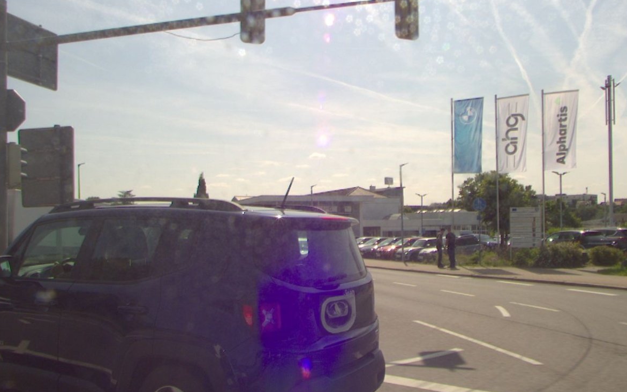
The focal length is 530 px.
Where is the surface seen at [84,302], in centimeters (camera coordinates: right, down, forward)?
(-152, 68, 345)

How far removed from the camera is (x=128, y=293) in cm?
325

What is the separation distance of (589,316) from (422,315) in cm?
320

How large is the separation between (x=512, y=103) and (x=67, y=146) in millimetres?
19891

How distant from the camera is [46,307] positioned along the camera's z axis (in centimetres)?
365

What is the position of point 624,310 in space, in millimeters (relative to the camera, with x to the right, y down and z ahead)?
(6429, 2288, 10860)

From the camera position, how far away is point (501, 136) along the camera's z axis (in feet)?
84.8

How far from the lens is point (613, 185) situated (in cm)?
3591

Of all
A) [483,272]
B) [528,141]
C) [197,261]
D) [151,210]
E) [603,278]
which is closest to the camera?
[197,261]

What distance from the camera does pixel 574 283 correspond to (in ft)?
54.3

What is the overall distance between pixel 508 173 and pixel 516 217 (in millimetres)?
2602

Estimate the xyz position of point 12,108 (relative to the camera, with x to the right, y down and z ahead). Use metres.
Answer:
(-6.73, -1.87, 11.78)

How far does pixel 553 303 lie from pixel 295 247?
35.4ft

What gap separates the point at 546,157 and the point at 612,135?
14284 mm

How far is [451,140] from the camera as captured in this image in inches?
1047

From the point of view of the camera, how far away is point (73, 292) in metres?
3.53

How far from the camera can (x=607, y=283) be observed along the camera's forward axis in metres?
16.4

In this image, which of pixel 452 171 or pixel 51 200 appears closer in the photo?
pixel 51 200

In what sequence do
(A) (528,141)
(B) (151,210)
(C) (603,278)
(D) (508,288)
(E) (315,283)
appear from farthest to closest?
(A) (528,141) > (C) (603,278) > (D) (508,288) > (B) (151,210) > (E) (315,283)

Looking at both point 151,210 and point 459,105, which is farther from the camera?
point 459,105

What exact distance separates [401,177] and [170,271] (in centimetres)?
2747

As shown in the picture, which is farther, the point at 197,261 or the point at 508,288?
the point at 508,288

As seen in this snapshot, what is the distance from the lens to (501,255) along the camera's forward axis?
25300mm
